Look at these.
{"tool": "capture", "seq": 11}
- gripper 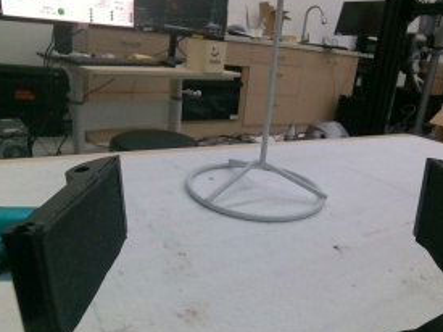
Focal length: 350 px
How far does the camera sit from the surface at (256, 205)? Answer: ~32cm
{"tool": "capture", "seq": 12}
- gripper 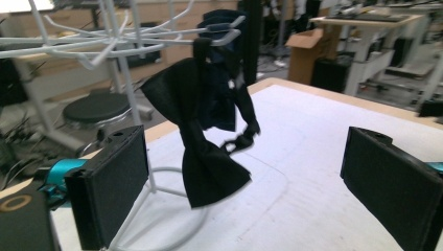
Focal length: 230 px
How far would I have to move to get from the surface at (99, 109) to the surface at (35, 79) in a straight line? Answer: ~74cm
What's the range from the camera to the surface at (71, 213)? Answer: ~28cm
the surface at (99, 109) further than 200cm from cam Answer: no
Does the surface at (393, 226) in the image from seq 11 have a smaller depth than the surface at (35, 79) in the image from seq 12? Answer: yes
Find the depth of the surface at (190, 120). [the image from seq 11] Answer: ~289cm
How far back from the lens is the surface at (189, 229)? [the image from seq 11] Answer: ~27cm
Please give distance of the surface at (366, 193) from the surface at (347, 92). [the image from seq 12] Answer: ~217cm
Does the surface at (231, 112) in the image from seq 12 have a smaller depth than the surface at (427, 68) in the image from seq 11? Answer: yes
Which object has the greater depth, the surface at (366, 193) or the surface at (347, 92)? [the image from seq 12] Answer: the surface at (347, 92)
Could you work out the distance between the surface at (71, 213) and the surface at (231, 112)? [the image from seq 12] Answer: ~24cm
